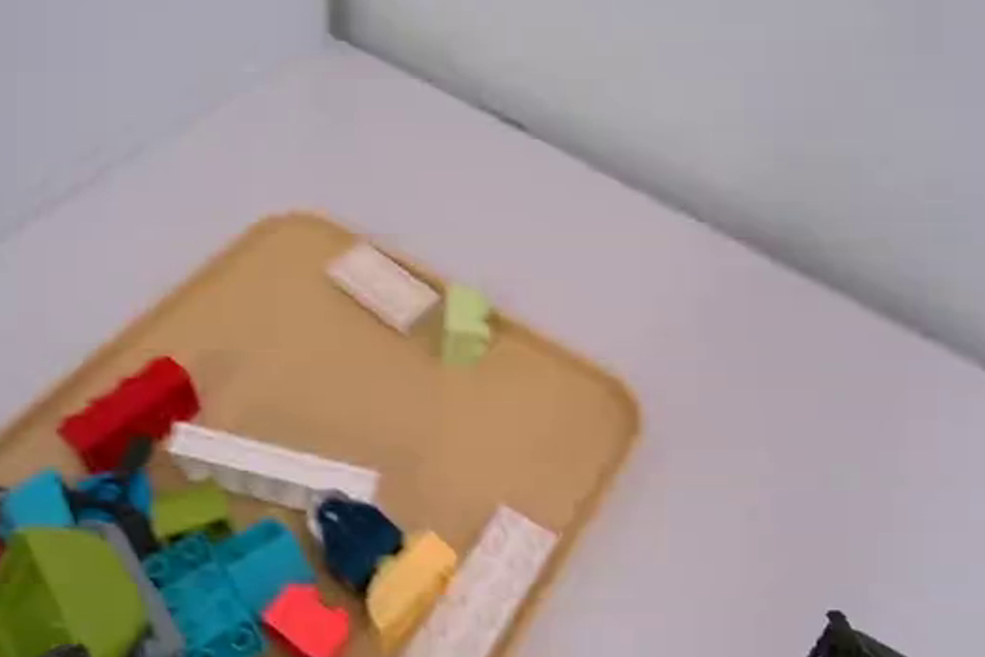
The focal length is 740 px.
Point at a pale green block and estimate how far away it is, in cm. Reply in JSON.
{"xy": [468, 324], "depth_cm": 41.0}
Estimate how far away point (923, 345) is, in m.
0.481
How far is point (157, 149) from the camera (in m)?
0.507
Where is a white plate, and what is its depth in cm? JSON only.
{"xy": [477, 603], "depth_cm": 34.0}
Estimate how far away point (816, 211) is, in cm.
49.9
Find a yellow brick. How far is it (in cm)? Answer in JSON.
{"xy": [411, 590], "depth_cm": 31.9}
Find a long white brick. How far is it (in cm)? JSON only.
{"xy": [272, 465], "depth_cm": 33.3}
